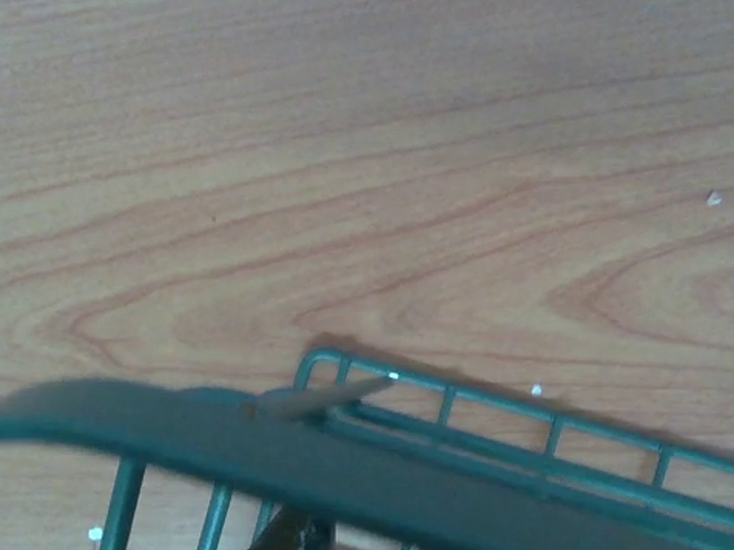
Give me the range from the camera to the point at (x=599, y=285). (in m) 0.163 m.
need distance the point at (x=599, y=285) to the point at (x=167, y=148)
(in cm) 12.5 cm.
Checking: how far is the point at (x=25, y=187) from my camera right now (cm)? 17.6 cm.
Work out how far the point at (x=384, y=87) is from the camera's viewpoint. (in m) 0.165 m.
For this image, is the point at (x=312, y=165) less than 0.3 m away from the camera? Yes.
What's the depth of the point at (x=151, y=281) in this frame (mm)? 174 mm.
